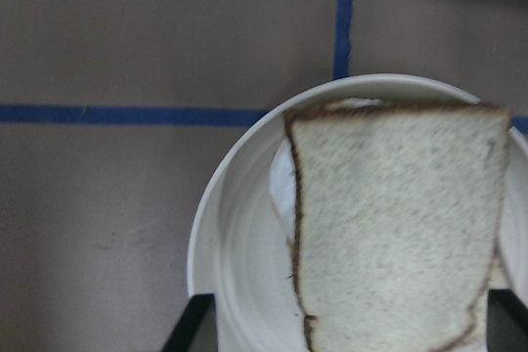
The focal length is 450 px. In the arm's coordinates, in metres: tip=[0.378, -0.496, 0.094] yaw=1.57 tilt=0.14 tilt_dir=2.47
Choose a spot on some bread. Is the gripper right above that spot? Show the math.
Bread: pixel (401, 181)
Going straight down, the gripper lands at: (329, 258)
Offset right in the picture ≈ 0.033 m
Offset up in the picture ≈ 0.037 m
Picture right, in the arm's axes = (cos(yaw), sin(yaw)) = (cos(1.57), sin(1.57)) = (0.001, 1.000)
Picture up, in the arm's axes = (-sin(yaw), cos(yaw)) = (-1.000, 0.001)
Move = offset right · picture right + offset up · picture up = 0.033 · (0.001, 1.000) + 0.037 · (-1.000, 0.001) = (-0.037, 0.033) m
New position = tip + move = (0.378, -0.496) + (-0.037, 0.033) = (0.341, -0.463) m
Distance to move = √((-0.037)² + 0.033²) = 0.050 m
Lined up (within 0.02 m)? 0.050 ≥ 0.02, so no
